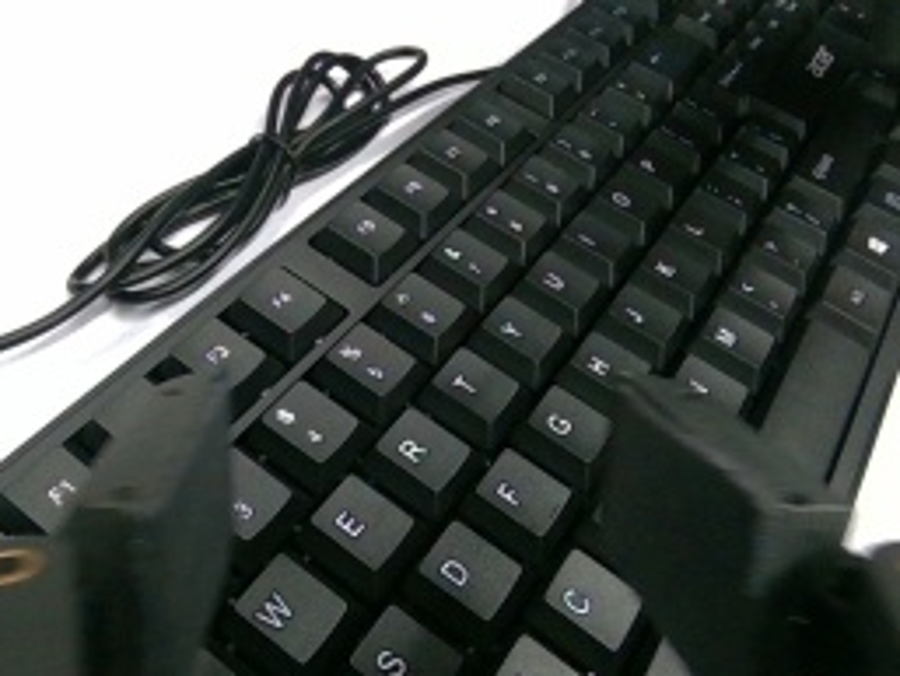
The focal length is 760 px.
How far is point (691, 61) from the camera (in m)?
0.230
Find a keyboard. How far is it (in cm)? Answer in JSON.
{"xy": [667, 208], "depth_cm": 19.1}
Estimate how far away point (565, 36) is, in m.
0.229
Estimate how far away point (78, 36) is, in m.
0.237
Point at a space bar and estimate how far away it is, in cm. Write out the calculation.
Pixel: (810, 415)
Edge pixels: (785, 382), (852, 412)
Size in the image = sqrt((852 - 785)**2 + (412 - 382)**2) = 73 px
True size ~ 1.5 cm
Distance from the camera = focal length * true size / size in the image = 760 * 1.5 / 73 = 15.6 cm
